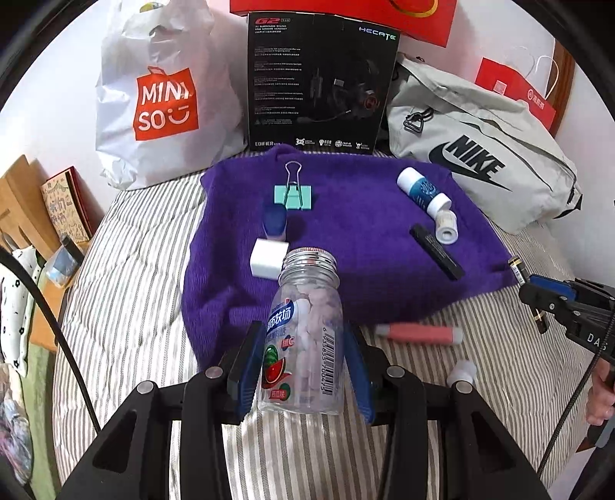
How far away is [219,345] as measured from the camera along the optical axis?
0.140 meters

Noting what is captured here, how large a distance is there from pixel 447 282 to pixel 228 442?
21.3cm

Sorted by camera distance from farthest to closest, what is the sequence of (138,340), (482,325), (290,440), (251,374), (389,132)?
1. (389,132)
2. (482,325)
3. (138,340)
4. (290,440)
5. (251,374)

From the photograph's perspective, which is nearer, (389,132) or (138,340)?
(138,340)

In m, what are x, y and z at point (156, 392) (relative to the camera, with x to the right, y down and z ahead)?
(-0.050, 0.043, 0.060)

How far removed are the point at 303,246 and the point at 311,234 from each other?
0.063 ft

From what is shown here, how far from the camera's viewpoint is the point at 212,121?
0.801ft

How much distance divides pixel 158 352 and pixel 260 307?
0.342 ft

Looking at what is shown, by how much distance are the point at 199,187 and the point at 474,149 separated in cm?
40.5

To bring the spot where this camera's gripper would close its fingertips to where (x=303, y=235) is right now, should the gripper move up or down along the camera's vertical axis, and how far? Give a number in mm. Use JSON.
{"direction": "up", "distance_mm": 66}

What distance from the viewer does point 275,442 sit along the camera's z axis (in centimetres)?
13.2

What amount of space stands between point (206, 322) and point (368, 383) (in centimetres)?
10.7

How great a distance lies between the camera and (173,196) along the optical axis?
27.5cm

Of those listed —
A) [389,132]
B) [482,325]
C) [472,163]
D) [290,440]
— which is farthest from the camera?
[389,132]

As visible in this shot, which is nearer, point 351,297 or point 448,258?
point 351,297

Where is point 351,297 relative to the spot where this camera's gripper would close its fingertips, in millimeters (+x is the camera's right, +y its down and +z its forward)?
(41, -8, 70)

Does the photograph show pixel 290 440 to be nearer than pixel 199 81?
Yes

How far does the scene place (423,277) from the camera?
217mm

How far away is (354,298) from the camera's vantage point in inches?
7.84

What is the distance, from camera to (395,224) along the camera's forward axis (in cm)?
25.7

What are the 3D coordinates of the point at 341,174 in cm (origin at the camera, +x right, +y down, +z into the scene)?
(4.9, -12.3, 29.2)

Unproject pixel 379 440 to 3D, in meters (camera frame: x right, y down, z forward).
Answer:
(0.056, 0.129, 0.134)

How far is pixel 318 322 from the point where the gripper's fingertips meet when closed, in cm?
4.0

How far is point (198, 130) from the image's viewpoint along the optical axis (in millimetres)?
234

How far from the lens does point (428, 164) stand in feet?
0.979

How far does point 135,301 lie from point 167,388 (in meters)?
0.167

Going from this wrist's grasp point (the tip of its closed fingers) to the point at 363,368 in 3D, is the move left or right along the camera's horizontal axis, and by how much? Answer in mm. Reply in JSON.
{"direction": "right", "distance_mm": 21}
